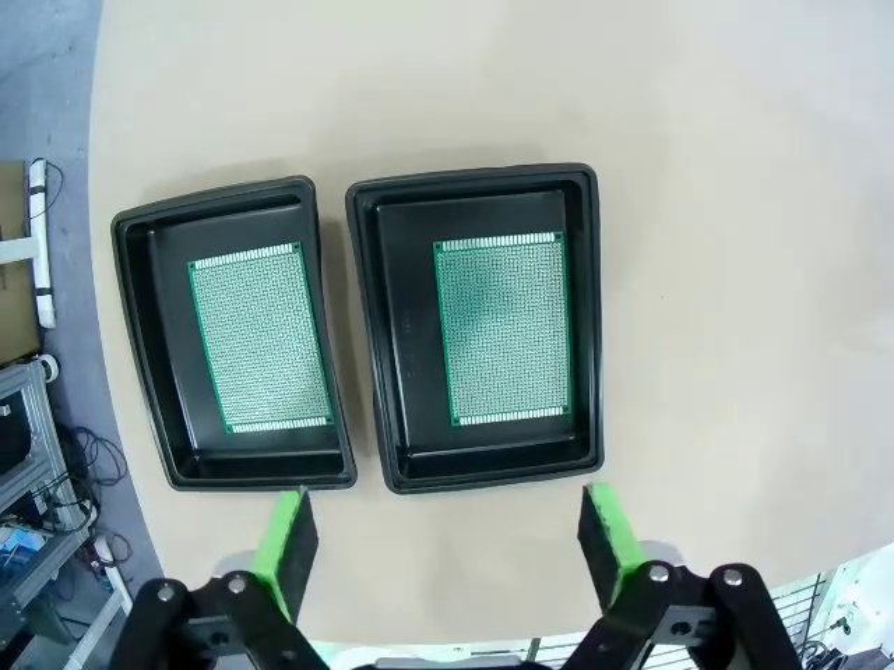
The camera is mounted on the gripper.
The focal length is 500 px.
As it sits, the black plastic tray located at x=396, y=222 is 31 mm tall.
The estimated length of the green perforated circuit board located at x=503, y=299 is 120 mm.
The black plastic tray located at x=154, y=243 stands 35 mm high.
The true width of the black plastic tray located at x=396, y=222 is 134 mm.
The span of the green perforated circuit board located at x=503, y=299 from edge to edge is 79 mm.
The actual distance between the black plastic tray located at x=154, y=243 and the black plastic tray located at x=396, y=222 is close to 160 mm.
